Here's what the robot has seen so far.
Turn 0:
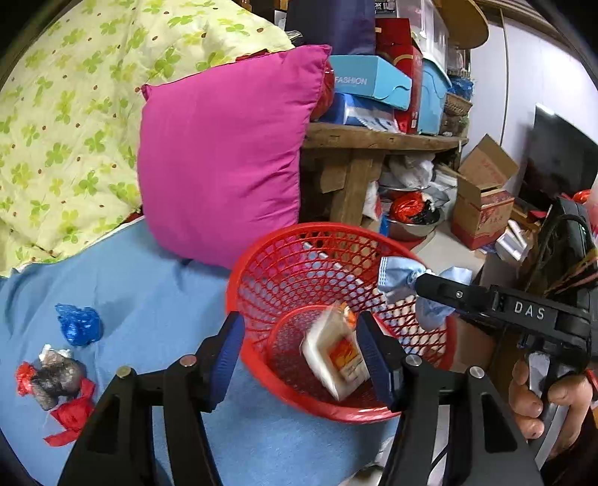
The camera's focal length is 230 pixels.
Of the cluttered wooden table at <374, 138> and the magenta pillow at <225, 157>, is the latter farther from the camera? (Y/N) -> N
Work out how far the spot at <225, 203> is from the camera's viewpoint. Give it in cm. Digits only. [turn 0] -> 29
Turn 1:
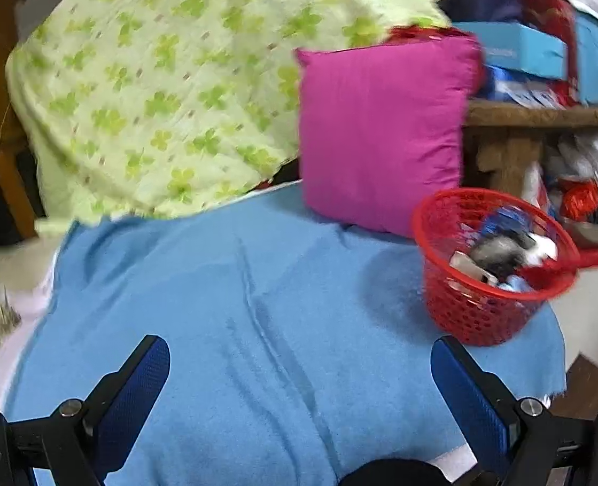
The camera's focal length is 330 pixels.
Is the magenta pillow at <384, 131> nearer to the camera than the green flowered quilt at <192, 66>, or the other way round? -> magenta pillow
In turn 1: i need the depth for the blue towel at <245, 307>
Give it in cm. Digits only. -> 51
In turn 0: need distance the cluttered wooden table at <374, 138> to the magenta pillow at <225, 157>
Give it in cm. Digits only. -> 35
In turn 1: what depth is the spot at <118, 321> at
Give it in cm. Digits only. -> 54
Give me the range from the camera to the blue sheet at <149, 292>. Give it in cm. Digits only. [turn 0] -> 36
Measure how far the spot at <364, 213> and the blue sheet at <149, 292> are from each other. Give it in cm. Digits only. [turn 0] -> 67
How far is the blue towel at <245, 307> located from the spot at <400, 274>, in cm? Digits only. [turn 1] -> 26
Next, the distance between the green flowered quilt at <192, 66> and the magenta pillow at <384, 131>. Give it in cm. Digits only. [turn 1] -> 83
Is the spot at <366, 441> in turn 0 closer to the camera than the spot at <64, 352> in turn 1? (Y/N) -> Y
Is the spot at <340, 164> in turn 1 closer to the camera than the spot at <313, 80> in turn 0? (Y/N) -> N
